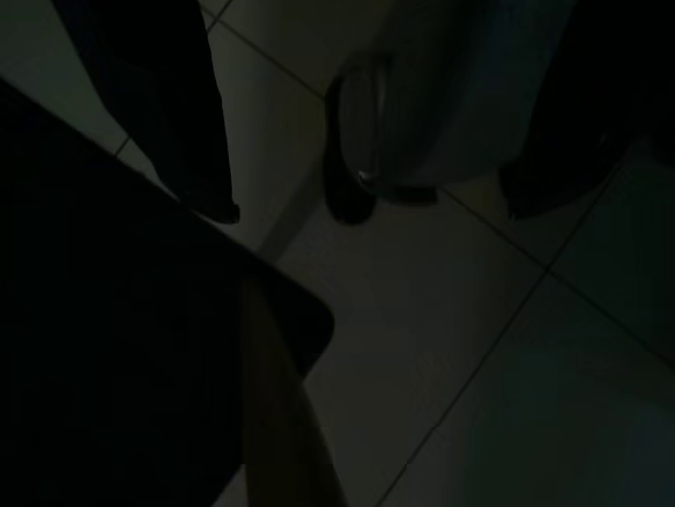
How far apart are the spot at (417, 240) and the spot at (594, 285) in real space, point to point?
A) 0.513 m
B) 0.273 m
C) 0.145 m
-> B)
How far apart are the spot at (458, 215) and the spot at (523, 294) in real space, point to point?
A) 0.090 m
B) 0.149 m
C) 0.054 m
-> B)
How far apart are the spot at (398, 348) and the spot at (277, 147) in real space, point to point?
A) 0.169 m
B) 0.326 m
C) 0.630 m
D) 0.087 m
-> B)
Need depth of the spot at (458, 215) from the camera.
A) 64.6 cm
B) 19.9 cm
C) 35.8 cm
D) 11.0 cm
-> A)
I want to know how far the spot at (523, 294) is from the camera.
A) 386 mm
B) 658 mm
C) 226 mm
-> B)
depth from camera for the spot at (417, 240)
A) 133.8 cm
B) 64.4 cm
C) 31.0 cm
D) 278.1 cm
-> B)
